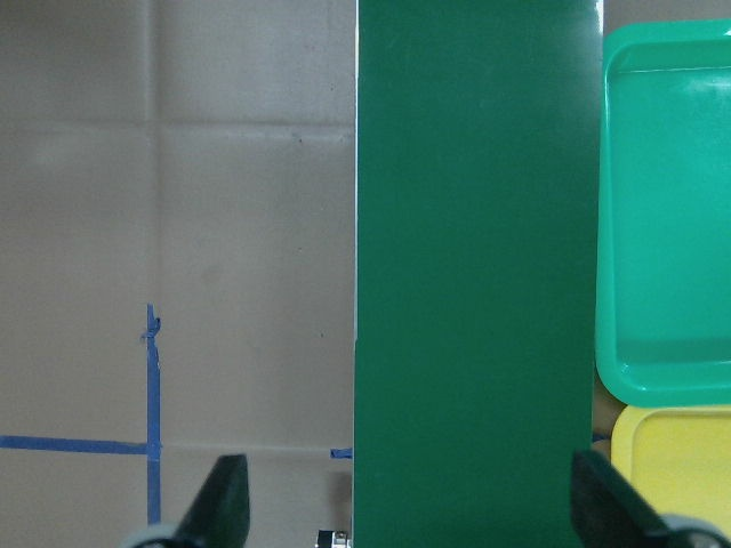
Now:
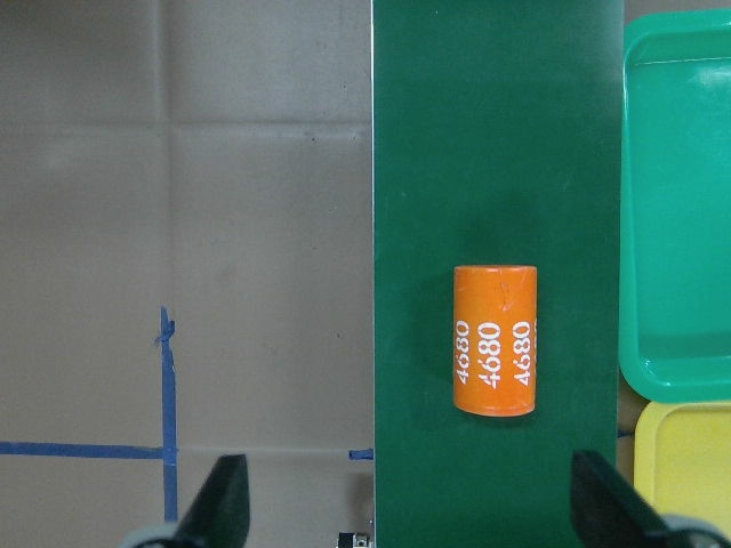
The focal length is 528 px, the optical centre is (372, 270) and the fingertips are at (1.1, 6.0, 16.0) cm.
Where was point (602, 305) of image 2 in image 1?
[578, 310]
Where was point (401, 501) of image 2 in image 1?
[379, 500]
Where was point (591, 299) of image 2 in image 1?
[567, 304]
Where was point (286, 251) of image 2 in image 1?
[271, 251]
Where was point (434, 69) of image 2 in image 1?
[418, 78]
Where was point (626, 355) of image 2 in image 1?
[603, 358]
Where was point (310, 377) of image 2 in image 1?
[293, 376]
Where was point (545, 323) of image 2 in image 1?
[523, 328]
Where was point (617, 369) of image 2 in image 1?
[593, 374]
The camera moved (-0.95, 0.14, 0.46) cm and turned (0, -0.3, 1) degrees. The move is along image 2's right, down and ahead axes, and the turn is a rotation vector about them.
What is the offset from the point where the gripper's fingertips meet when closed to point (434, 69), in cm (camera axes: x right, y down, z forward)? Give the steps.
In image 1: (418, 78)
Lens distortion: small
Corrected for the turn = (418, 78) rotated by (0, 0.3, -1) degrees = (417, 77)
Disparity in x = 417 - 434 = -17 px
Pixels from centre = 417 - 372 = 45 px
Depth = (focal length · move right - pixels from centre · move ahead) / disparity = (528 · (-0.95) - 45 · 0.46) / (-17) = (-501.6 - 20.7) / (-17) = -522.3 / (-17) = 30.7 cm
Right of the camera = (x - centre x) · depth / focal length = (434 - 372) · 30.7 / 528 = 3.6 cm
Down from the camera = (y - centre y) · depth / focal length = (69 - 270) · 30.7 / 528 = -11.7 cm
Offset = (right, down, depth) - fingertips = (3.6, -11.7, 30.7) - (1.1, 6.0, 16.0) = (2.5, -17.7, 14.7) cm
Would closing now pinch that exact spot? no
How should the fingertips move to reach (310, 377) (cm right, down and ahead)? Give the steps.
In image 1: (293, 376)
Lens distortion: small
Corrected for the turn = (293, 376) rotated by (0, 0.3, -1) degrees = (298, 377)
Disparity in x = 298 - 310 = -12 px
Pixels from centre = 298 - 372 = -74 px
Depth = (focal length · move right - pixels from centre · move ahead) / disparity = (528 · (-0.95) - (-74) · 0.46) / (-12) = (-501.6 - (-34.04)) / (-12) = -467.56 / (-12) = 39.0 cm
Right of the camera = (x - centre x) · depth / focal length = (310 - 372) · 39.0 / 528 = -4.6 cm
Down from the camera = (y - centre y) · depth / focal length = (377 - 270) · 39.0 / 528 = 7.9 cm
Offset = (right, down, depth) - fingertips = (-4.6, 7.9, 39.0) - (1.1, 6.0, 16.0) = (-5.7, 1.9, 23.0) cm
Would closing now pinch that exact spot? no
